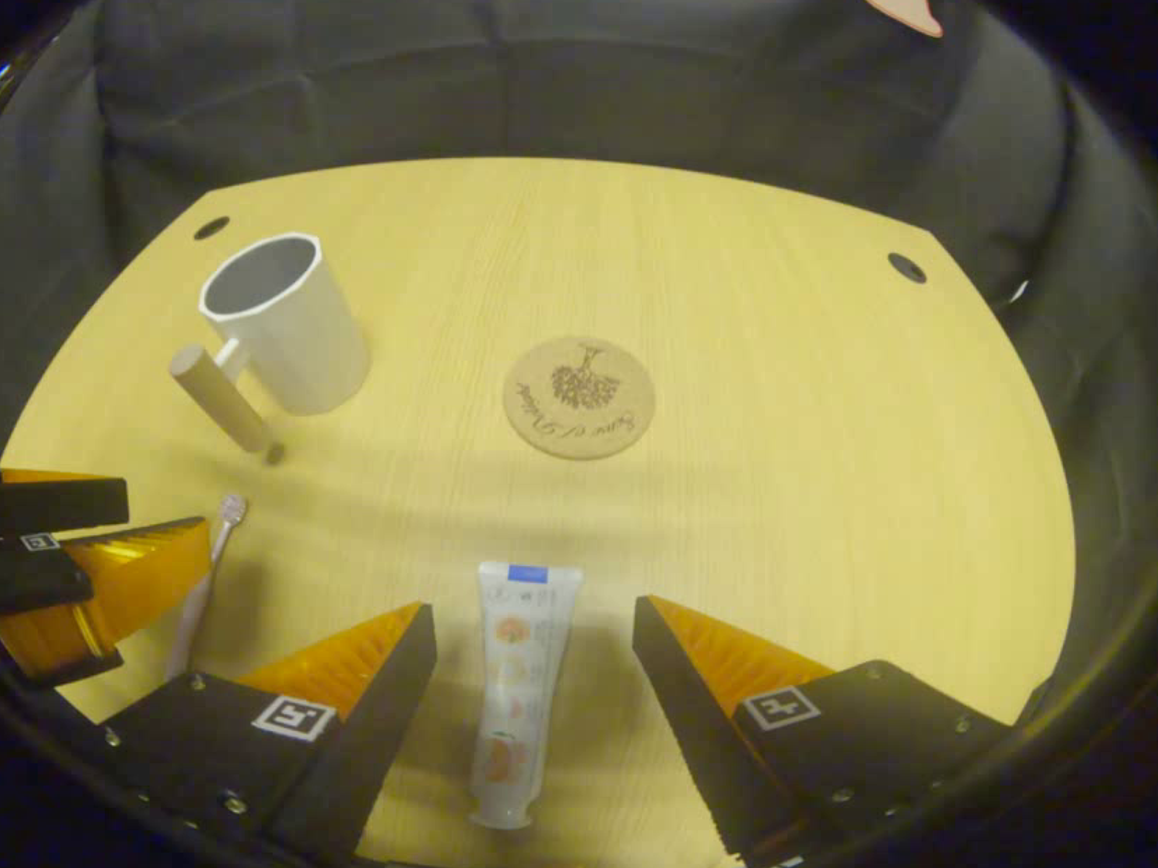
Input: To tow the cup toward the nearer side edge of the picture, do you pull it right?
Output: No
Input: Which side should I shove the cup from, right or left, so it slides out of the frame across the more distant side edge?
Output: Left
